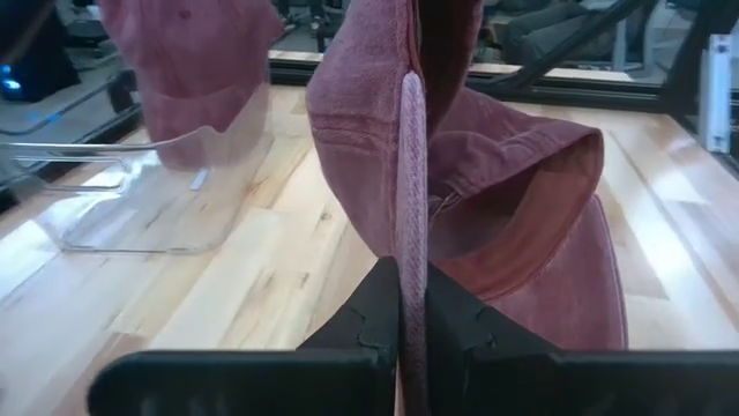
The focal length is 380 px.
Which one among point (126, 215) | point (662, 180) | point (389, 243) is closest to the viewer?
point (389, 243)

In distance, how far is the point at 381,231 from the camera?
121 millimetres

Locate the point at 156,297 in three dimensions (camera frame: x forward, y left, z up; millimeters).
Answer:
(275, 160, -63)

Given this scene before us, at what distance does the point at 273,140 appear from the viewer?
1.544ft

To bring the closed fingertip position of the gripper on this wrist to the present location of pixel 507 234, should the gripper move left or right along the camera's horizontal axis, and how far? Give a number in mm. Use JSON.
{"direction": "right", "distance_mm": 54}

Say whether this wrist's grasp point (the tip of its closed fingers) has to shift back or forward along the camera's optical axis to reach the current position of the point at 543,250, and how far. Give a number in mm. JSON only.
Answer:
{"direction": "forward", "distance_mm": 66}

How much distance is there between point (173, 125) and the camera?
0.398 metres

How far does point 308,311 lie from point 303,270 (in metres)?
0.041

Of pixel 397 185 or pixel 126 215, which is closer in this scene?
pixel 397 185

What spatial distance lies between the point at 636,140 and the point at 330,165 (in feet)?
1.632

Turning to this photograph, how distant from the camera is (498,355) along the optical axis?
5.6 centimetres

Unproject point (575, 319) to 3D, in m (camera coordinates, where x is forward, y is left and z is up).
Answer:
(0.183, -0.100, -0.053)

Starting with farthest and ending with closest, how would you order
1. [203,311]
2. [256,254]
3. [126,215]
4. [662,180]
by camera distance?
[662,180] → [126,215] → [256,254] → [203,311]

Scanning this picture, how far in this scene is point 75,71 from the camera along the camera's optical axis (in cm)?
297.6

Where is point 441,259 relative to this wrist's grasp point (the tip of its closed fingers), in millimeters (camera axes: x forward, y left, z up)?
(56, -21, -2)

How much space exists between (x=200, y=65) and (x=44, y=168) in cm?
20.4

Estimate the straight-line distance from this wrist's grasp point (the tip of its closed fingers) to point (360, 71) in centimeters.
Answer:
6.3

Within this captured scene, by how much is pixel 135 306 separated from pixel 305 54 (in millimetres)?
632

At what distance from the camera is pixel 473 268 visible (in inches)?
6.61

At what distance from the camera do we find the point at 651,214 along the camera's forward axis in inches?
13.97

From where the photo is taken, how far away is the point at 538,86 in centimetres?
57.0

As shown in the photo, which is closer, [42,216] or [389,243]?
[389,243]

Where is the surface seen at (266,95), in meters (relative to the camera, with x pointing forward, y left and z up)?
(0.432, 0.123, 0.135)

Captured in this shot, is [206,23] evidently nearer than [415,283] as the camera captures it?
No

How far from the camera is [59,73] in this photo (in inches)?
111.42

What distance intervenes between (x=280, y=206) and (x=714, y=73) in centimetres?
55.4

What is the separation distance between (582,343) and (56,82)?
3.775 metres
